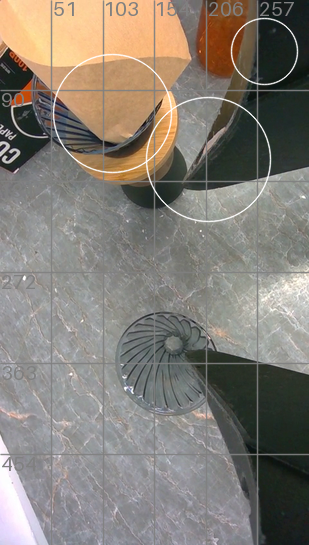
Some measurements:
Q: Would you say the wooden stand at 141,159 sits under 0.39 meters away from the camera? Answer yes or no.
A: yes
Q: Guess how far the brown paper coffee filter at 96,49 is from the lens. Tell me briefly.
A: Close to 0.129 meters.
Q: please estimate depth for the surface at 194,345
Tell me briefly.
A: Close to 0.323 meters.
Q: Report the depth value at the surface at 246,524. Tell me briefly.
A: Looks like 0.354 meters.
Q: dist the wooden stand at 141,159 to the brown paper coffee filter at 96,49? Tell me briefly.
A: About 0.107 meters apart.
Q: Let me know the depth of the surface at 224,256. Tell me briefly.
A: Around 0.360 meters.
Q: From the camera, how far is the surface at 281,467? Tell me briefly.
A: 0.062 meters, roughly.
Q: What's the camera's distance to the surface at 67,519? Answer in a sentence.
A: Its depth is about 0.400 meters.
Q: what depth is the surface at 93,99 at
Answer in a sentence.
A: I'd estimate 0.159 meters.
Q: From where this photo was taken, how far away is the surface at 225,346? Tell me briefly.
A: 0.359 meters from the camera.
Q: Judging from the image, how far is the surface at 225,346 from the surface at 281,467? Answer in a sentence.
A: They're about 0.309 meters apart.
